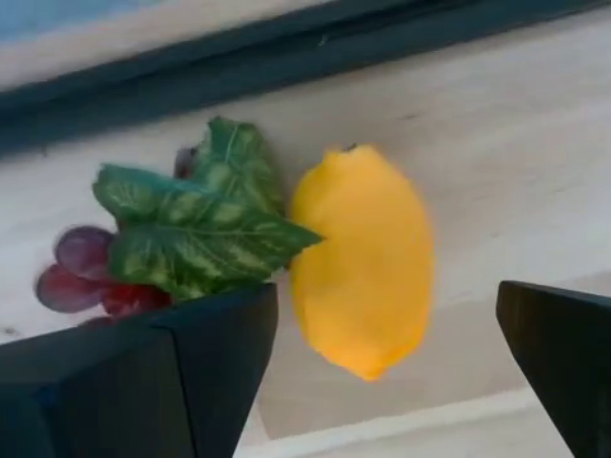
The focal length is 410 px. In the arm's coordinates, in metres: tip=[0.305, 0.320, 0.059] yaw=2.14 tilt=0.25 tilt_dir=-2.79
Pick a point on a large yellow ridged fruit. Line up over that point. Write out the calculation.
Large yellow ridged fruit: pixel (363, 272)
Where the gripper would land: (377, 293)
Offset right in the picture: about -0.004 m
Offset up in the picture: about 0.006 m
Picture right, in the arm's axes = (cos(yaw), sin(yaw)) = (cos(2.14), sin(2.14)) = (-0.539, 0.842)
Picture up, in the arm's axes = (-sin(yaw), cos(yaw)) = (-0.842, -0.539)
Move = offset right * picture right + offset up * picture up = -0.004 * (-0.539, 0.842) + 0.006 * (-0.842, -0.539) = (-0.003, -0.007) m
New position = tip + move = (0.305, 0.320) + (-0.003, -0.007) = (0.302, 0.313) m
Distance to move = sqrt((-0.003)^2 + (-0.007)^2) = 0.008 m
Already lined up (within 0.02 m)? 0.008 < 0.02, so yes
